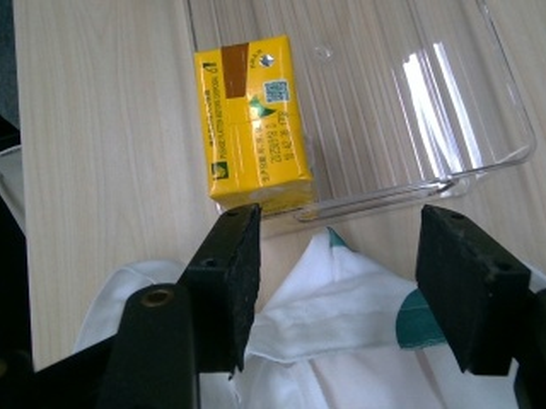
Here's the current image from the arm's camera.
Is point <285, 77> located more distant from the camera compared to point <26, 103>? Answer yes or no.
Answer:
no
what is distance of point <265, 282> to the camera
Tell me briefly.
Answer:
Close to 9.7 inches.
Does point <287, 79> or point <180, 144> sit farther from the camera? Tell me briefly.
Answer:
Point <180, 144> is further.
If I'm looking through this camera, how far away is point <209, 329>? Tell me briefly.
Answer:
Estimated at 2.8 inches.
